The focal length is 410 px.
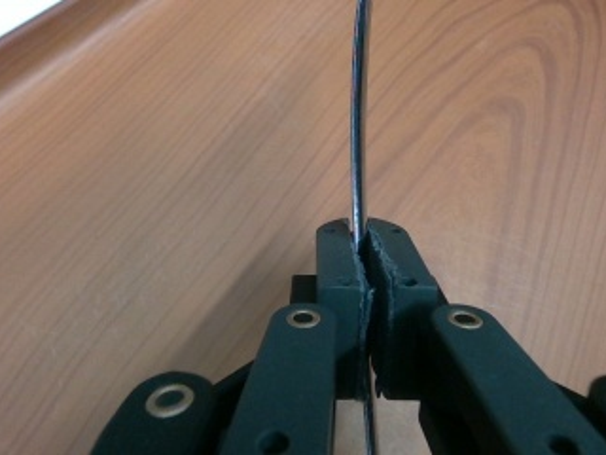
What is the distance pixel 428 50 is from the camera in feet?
0.574

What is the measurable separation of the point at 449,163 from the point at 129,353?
12.2 cm

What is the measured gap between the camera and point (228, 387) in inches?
2.46

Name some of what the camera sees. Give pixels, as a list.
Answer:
- thin metal handle (356, 143)

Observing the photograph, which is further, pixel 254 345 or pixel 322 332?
pixel 254 345

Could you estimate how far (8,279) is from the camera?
109mm

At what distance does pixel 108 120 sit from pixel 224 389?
106 millimetres

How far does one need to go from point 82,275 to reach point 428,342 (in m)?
0.092

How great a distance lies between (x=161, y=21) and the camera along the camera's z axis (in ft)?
0.508

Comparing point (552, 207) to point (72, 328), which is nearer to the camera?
point (72, 328)

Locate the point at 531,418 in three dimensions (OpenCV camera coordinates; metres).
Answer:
(0.028, 0.023, 0.048)

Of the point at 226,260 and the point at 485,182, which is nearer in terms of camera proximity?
the point at 226,260

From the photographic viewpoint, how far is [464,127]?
160 millimetres

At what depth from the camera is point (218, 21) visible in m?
0.160

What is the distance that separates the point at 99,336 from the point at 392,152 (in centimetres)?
10.9

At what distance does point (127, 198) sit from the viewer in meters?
0.124

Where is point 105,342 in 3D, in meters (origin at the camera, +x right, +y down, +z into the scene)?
(-0.050, 0.029, 0.107)

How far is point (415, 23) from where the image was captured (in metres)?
0.181
